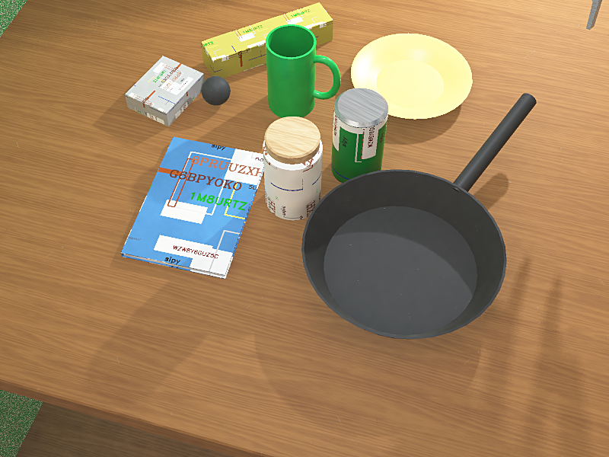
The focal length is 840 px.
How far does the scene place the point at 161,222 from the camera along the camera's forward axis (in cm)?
104.8

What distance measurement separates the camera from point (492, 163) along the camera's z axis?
111.8cm

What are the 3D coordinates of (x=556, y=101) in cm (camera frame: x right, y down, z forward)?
(35.6, -17.9, 118.5)

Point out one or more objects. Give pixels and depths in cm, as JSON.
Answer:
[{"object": "mug", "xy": [294, 72], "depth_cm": 109.1}, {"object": "plate", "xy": [413, 75], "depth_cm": 120.9}, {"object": "can", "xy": [358, 133], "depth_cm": 100.5}, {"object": "book", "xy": [196, 208], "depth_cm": 106.1}]

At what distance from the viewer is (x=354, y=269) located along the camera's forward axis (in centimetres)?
101.4

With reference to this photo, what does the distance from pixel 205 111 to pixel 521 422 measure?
590 millimetres

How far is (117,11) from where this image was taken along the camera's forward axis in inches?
50.90

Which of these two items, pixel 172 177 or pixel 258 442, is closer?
pixel 258 442

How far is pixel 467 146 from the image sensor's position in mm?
1135

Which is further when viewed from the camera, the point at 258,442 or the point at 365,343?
the point at 365,343

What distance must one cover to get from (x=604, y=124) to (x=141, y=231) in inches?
25.44

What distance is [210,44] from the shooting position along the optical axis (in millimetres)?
1191

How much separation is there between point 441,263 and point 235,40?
445mm

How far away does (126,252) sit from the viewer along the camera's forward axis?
1021mm

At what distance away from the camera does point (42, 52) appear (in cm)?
123.9

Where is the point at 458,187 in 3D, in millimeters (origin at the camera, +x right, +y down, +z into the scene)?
(191, -50, 1036)

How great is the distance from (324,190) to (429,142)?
0.167m
